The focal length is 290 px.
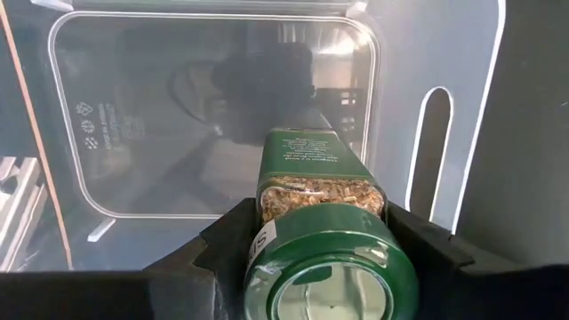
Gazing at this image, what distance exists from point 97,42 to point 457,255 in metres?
0.180

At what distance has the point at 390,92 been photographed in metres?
0.158

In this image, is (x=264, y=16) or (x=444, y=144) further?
(x=444, y=144)

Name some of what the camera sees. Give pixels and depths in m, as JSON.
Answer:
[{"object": "green-lidded jar", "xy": [322, 223], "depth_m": 0.070}]

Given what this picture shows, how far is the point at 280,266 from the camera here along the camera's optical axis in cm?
6.8

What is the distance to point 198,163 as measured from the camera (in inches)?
6.65

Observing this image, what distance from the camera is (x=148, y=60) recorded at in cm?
15.0

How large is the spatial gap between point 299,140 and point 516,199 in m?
0.157

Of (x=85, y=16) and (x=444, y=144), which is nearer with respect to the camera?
(x=85, y=16)

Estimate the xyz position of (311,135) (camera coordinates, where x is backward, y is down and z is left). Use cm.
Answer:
(-13.1, -1.2, -1.0)

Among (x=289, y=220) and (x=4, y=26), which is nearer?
(x=289, y=220)

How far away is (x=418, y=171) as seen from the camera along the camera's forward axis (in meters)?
0.175

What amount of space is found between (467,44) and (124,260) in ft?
0.808

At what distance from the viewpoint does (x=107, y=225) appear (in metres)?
0.182

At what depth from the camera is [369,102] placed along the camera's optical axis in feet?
0.525

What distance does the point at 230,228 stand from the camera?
0.078 meters

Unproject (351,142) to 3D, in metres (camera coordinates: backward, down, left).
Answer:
(-0.167, -0.011, -0.036)

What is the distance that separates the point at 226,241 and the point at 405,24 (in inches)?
5.53
